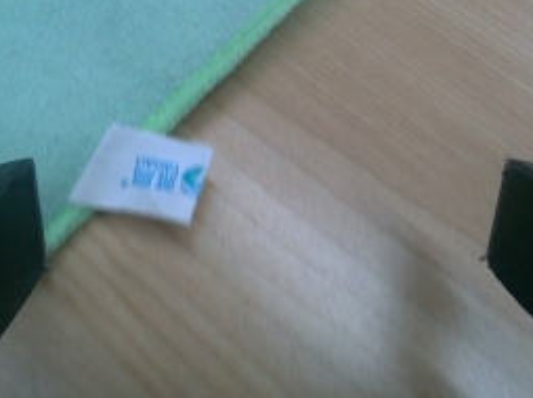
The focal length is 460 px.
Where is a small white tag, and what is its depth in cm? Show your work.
Location: (141, 179)
Opposite edges: (88, 162), (203, 188)
Size in pixels = √((203 - 88)² + (188 - 162)²) = 118 px
Real size ≈ 3.1 cm
Distance = focal length · real size / size in pixels = 460 · 3.1 / 118 = 12.1 cm
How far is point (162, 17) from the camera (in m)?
0.140
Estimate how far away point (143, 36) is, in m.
0.137
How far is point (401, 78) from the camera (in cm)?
13.7
